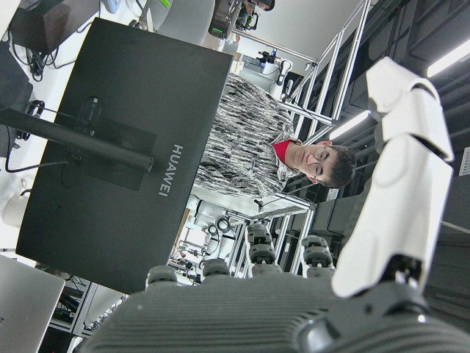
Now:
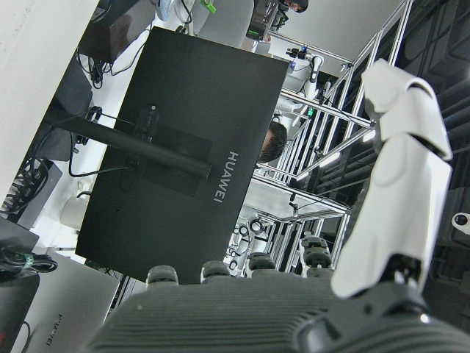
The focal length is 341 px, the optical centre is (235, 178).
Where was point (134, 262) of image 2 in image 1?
[77, 259]
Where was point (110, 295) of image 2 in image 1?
[55, 295]
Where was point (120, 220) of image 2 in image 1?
[62, 217]
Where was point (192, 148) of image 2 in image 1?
[136, 142]
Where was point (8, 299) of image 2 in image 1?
out of view
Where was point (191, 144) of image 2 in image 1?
[135, 137]
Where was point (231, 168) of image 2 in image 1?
[176, 161]
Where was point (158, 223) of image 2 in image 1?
[102, 219]
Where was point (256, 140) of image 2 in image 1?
[201, 134]
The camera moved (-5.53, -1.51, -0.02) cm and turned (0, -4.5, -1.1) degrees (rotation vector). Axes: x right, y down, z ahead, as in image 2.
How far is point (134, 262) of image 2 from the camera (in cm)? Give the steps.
Same point in image 1: (77, 259)
Lens distortion: small
Without the rotation = (77, 259) rotated by (0, 4.5, 1.1) degrees = (107, 254)
Parallax in x = 107 - 134 = -27 px
Pixels from centre = 107 - 235 = -128 px
Depth = (focal length * move right - pixels from centre * move ahead) / parallax = (341 * (-5.53) - (-128) * (-0.02)) / (-27) = (-1885.73 - 2.56) / (-27) = -1888.29 / (-27) = 69.9 cm
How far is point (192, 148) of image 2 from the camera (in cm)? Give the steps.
Same point in image 1: (136, 142)
Lens distortion: small
Without the rotation = (136, 142) rotated by (0, 4.5, 1.1) degrees = (165, 141)
Parallax in x = 165 - 192 = -27 px
Pixels from centre = 165 - 235 = -70 px
Depth = (focal length * move right - pixels from centre * move ahead) / parallax = (341 * (-5.53) - (-70) * (-0.02)) / (-27) = (-1885.73 - 1.4) / (-27) = -1887.13 / (-27) = 69.9 cm
